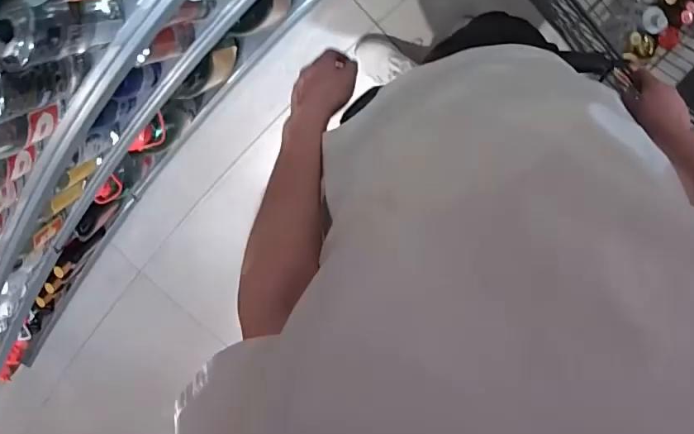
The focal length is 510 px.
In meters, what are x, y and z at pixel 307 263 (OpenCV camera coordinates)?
(-0.037, 0.042, 0.462)

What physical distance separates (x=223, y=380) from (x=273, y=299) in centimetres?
9.5

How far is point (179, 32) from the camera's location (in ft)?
2.676

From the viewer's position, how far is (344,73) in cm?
64.3

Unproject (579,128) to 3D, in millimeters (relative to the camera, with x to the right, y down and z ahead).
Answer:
(173, -67, 348)

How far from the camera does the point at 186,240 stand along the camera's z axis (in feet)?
5.290

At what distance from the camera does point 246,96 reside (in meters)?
1.362

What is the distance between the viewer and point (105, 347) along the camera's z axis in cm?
188.3

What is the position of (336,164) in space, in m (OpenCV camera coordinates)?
(-0.011, -0.053, 0.518)

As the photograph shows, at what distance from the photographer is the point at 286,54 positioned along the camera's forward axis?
1.287m

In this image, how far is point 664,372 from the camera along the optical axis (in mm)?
178

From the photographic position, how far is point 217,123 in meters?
1.386

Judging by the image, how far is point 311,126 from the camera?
55.0 centimetres
